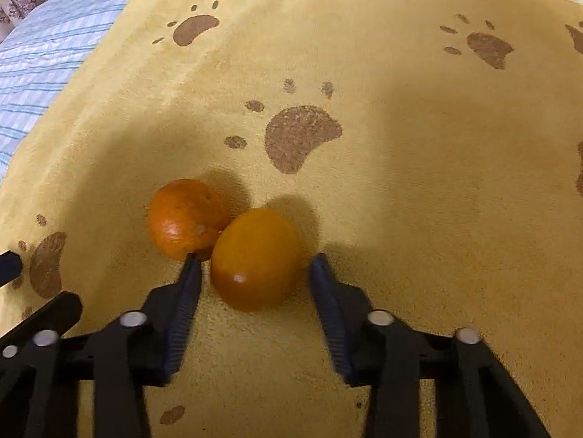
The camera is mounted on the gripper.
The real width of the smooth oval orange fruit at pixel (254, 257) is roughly 36 mm.
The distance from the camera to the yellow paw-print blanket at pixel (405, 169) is 131 mm.
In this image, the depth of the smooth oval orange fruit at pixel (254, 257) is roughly 107 mm.
